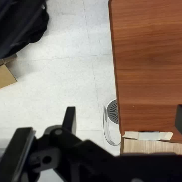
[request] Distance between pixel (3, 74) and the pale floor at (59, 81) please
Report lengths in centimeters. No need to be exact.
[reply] 41
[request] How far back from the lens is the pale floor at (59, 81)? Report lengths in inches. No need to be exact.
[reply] 56
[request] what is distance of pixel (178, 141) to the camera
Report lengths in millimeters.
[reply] 464
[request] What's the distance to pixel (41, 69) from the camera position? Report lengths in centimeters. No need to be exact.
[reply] 141
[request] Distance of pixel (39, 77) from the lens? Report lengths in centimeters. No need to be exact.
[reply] 144
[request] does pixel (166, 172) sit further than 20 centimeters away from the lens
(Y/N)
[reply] N
